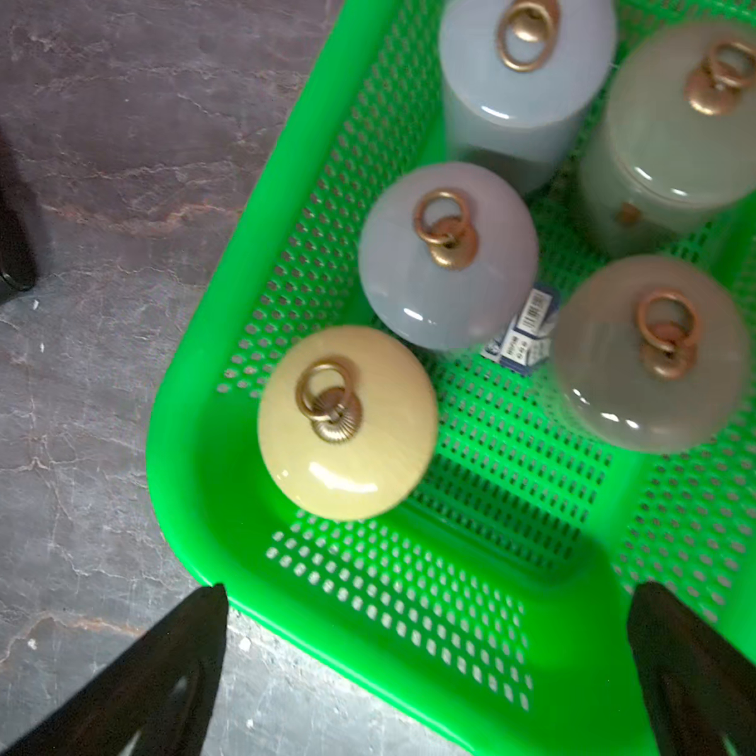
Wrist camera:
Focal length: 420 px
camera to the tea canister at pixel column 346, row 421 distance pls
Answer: 17.3 centimeters.
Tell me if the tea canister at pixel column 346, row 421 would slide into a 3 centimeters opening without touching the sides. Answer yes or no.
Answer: No.
